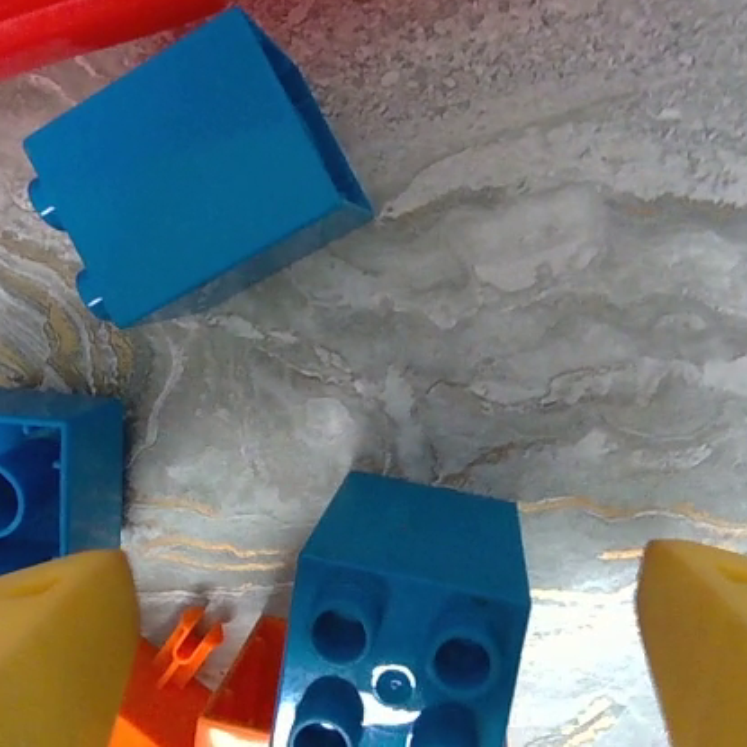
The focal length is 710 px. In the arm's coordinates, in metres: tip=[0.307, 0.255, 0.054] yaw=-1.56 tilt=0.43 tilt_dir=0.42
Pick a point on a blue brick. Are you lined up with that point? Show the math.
Blue brick: pixel (405, 605)
Where the gripper would land: (388, 581)
Gap right in the picture ≈ 0.003 m
Gap up in the picture ≈ -0.003 m
Picture right, in the arm's axes = (cos(yaw), sin(yaw)) = (cos(-1.56), sin(-1.56)) = (0.011, -1.000)
Picture up, in the arm's axes = (-sin(yaw), cos(yaw)) = (1.000, 0.011)
Move = gap right * picture right + gap up * picture up = 0.003 * (0.011, -1.000) + (-0.003) * (1.000, 0.011) = (-0.003, -0.003) m
Goal = tip + move = (0.307, 0.255) + (-0.003, -0.003) = (0.304, 0.252) m
Length of the move = sqrt((-0.003)^2 + (-0.003)^2) = 0.004 m
Lined up (within 0.02 m)? 0.004 < 0.02, so yes
